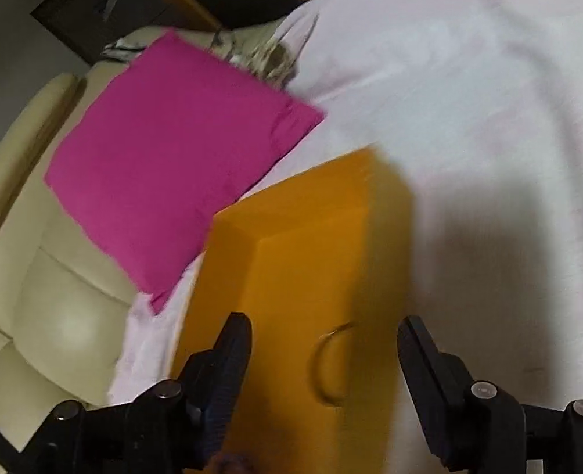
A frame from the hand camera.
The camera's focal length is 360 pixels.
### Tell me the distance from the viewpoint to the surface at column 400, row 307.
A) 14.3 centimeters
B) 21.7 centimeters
B) 21.7 centimeters

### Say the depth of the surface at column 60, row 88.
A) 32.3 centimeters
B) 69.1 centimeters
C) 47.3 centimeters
B) 69.1 centimeters

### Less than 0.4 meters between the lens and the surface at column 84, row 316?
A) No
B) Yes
A) No

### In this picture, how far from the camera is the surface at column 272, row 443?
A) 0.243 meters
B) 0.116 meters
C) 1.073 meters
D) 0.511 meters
A) 0.243 meters

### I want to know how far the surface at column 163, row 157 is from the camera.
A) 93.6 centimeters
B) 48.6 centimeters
B) 48.6 centimeters

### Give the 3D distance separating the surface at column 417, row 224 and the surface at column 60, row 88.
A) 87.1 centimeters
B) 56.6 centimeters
A) 87.1 centimeters

